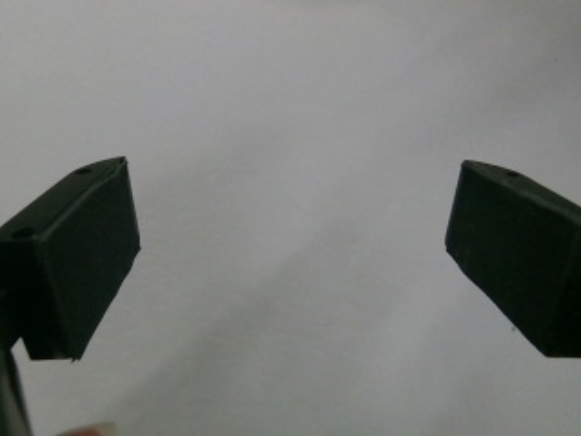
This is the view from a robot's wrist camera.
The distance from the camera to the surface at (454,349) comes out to 0.149 m.
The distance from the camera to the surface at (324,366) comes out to 0.143 m.
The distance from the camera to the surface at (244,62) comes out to 0.223 m.
